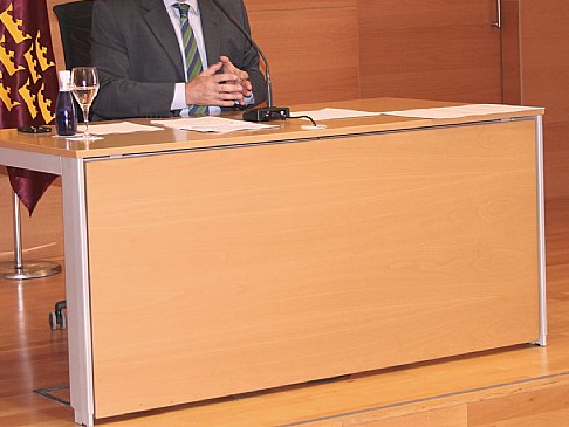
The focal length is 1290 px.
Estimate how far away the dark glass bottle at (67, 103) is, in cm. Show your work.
Edges: (66, 70), (66, 136)
True size: about 18.6 cm
Size in the image = 136 - 70 = 66 px
Distance from the camera = focal length * true size / size in the image = 1290 * 18.6 / 66 = 363.5 cm
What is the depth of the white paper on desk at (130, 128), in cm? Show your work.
Edges: (90, 132), (158, 126)
True size: about 19.8 cm
Size in the image = sqrt((158 - 90)^2 + (132 - 126)^2) = 68 px
Distance from the camera = focal length * true size / size in the image = 1290 * 19.8 / 68 = 375.6 cm
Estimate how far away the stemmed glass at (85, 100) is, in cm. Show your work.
Edges: (85, 66), (85, 138)
True size: about 19.6 cm
Size in the image = 138 - 66 = 72 px
Distance from the camera = focal length * true size / size in the image = 1290 * 19.6 / 72 = 351.2 cm
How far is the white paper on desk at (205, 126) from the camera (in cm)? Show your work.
Edges: (151, 124), (275, 125)
True size: about 36.1 cm
Size in the image = sqrt((275 - 151)^2 + (125 - 124)^2) = 124 px
Distance from the camera = focal length * true size / size in the image = 1290 * 36.1 / 124 = 375.6 cm
